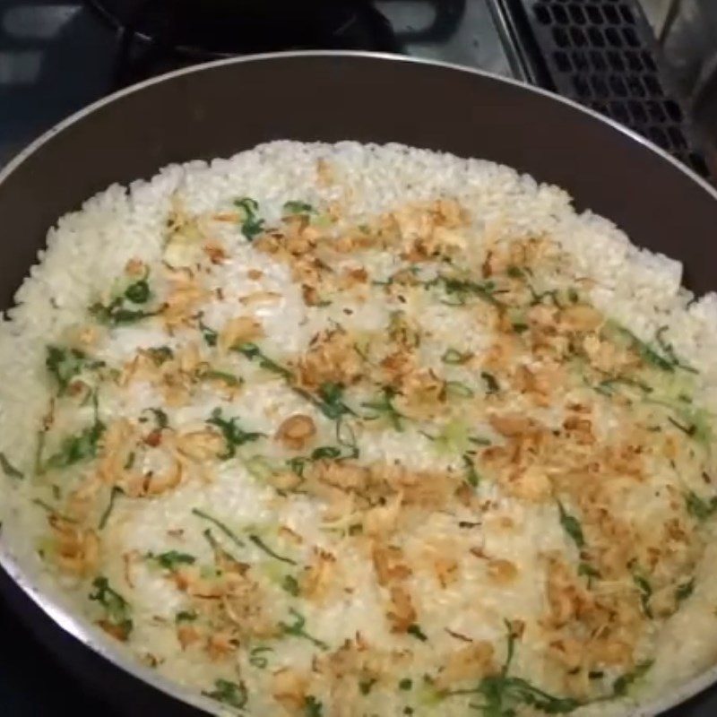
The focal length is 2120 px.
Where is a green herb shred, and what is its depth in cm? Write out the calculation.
Position in the image: (77, 447)
Edges: (43, 469), (104, 427)
Apparent span = √((104 - 43)² + (469 - 427)²) = 74 px
Physical span ≈ 2.6 cm
Depth = focal length × physical span / apparent span = 2120 × 2.6 / 74 = 74.5 cm
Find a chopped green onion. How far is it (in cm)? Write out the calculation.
Position in the image: (220, 526)
Edges: (192, 508), (245, 545)
Apparent span = √((245 - 192)² + (545 - 508)²) = 65 px
Physical span ≈ 2.2 cm
Depth = focal length × physical span / apparent span = 2120 × 2.2 / 65 = 71.8 cm
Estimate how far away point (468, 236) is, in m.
0.85
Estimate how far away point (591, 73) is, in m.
0.90
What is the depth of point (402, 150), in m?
0.87
